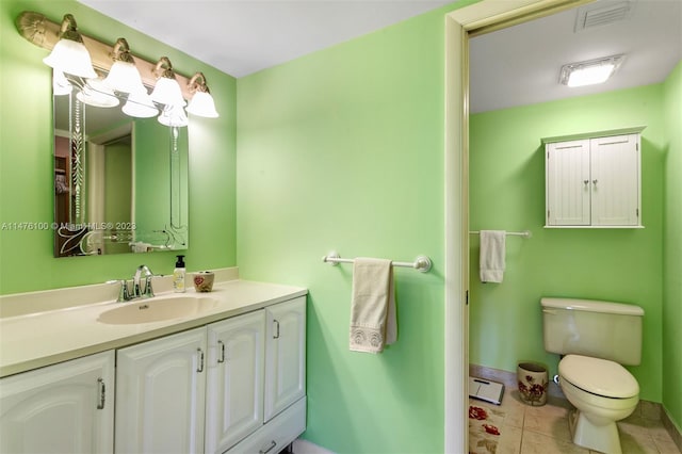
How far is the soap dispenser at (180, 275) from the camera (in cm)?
159.5
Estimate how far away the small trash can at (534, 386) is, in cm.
219.9
